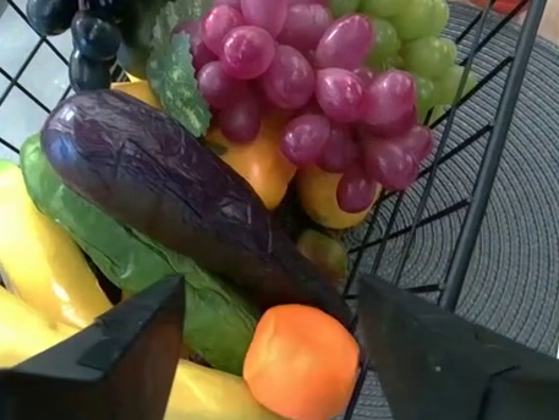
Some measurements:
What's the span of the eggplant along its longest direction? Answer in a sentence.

It comes to about 5.2in.

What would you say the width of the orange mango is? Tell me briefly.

Approximately 1.5in.

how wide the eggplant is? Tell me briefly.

Roughly 1.4in.

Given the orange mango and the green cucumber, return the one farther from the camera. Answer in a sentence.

The green cucumber, it's more distant.

